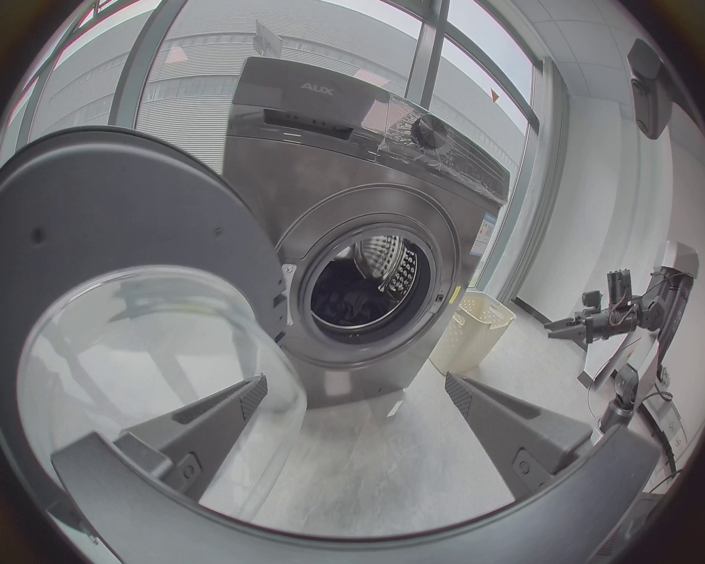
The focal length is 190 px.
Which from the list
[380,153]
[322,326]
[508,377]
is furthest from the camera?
[508,377]

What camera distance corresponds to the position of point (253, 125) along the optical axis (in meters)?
0.185

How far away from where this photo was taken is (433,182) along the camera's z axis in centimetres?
30.0

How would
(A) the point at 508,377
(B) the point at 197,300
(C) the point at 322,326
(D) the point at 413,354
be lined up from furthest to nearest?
(A) the point at 508,377 > (D) the point at 413,354 > (C) the point at 322,326 > (B) the point at 197,300

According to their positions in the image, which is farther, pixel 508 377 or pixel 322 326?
pixel 508 377

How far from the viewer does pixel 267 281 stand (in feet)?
0.736

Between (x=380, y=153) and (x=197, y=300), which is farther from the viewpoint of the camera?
(x=380, y=153)

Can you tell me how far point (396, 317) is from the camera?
526 mm

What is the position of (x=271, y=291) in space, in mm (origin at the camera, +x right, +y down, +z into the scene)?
(-106, 14, 240)

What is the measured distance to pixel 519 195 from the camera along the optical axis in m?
1.356

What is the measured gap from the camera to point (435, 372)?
0.828 metres

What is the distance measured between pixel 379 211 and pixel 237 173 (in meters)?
0.225

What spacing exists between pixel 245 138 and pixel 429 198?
31.0 cm

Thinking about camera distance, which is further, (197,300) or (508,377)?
(508,377)

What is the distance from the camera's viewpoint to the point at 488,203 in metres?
0.365

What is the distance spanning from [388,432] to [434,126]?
828 millimetres

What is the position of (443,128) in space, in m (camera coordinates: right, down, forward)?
(0.153, -0.255, 0.246)

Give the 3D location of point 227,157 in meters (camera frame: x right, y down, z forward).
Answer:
(-0.163, -0.163, 0.195)

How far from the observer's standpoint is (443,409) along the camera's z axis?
0.642 metres

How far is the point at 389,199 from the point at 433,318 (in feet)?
1.193

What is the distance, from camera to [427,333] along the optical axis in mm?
532

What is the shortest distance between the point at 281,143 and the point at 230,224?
149 millimetres

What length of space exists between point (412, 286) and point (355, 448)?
20.98 inches
